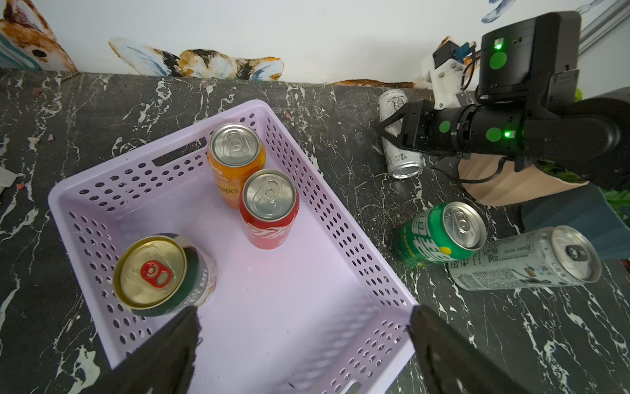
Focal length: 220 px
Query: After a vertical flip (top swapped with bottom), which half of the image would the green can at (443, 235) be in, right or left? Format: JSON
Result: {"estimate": "right"}
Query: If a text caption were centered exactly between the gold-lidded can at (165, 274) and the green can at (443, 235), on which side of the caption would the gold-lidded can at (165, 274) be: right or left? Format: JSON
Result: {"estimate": "left"}
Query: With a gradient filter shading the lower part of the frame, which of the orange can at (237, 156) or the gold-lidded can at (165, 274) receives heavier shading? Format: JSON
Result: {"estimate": "the gold-lidded can"}
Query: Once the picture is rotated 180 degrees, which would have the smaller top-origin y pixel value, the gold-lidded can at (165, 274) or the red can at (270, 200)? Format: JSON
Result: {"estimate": "the gold-lidded can"}
